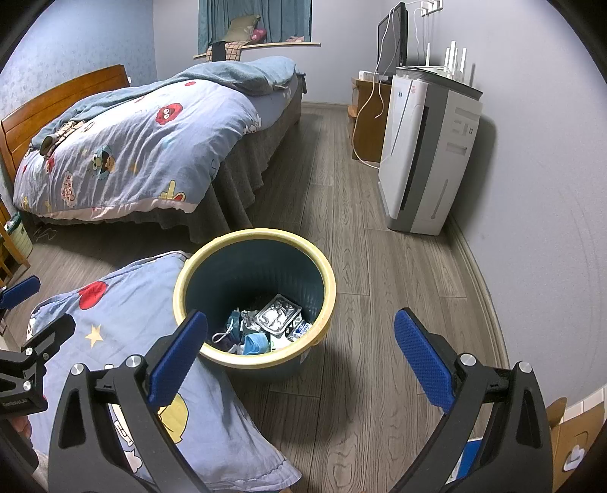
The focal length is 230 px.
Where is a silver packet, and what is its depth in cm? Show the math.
Location: (279, 312)
Endpoints: (266, 304), (289, 324)
Apparent size = √((289 − 266)² + (324 − 304)²) = 30 px
Actual size ≈ 6.7 cm
Distance = focal length × actual size / apparent size = 230 × 6.7 / 30 = 51.4 cm
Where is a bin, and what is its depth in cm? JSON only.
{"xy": [241, 266], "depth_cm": 46.4}
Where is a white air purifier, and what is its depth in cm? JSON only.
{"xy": [433, 112], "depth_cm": 52.2}
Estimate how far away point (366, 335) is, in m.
0.56
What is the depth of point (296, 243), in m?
0.42
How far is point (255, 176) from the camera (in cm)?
75.8
